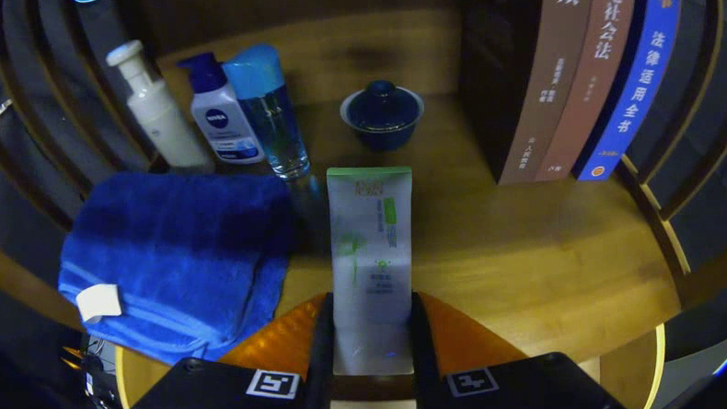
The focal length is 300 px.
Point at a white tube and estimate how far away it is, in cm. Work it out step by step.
Pixel: (369, 189)
Opposite edges: (333, 271), (410, 270)
Apparent size = √((410 - 333)² + (271 - 270)²) = 77 px
Actual size ≈ 3.4 cm
Distance from the camera = focal length · actual size / apparent size = 300 · 3.4 / 77 = 13.2 cm
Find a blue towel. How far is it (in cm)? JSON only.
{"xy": [180, 238], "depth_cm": 16.6}
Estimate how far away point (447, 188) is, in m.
0.26
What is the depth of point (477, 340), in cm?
8.7
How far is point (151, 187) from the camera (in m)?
0.19
